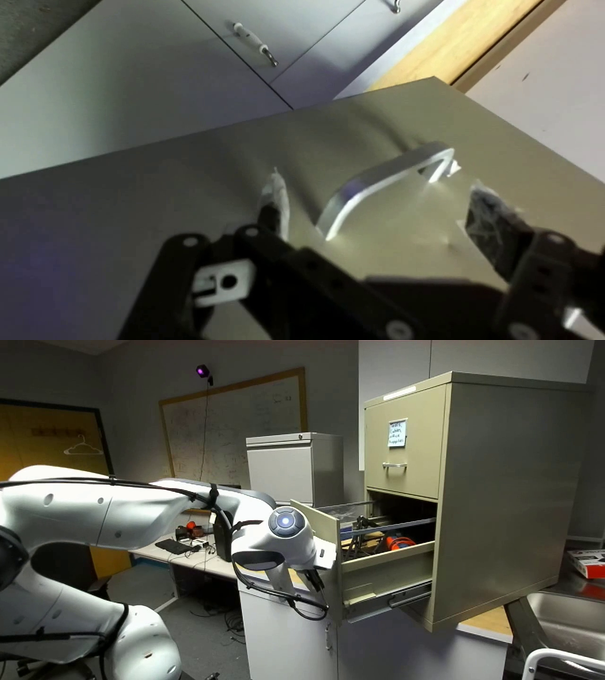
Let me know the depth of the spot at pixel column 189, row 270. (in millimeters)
95
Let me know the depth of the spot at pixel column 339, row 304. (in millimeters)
76
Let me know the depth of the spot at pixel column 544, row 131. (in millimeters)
600
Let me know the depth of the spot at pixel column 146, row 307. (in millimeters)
82
